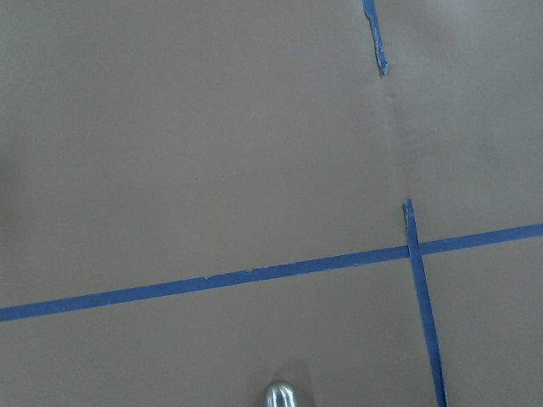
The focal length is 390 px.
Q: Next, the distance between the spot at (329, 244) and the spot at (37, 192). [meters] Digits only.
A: 0.233
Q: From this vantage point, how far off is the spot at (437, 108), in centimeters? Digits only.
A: 33.1
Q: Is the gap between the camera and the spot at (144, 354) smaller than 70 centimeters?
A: yep
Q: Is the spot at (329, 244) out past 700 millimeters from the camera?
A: nope
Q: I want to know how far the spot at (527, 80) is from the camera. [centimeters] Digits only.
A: 33.7
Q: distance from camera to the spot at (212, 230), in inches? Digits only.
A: 12.2
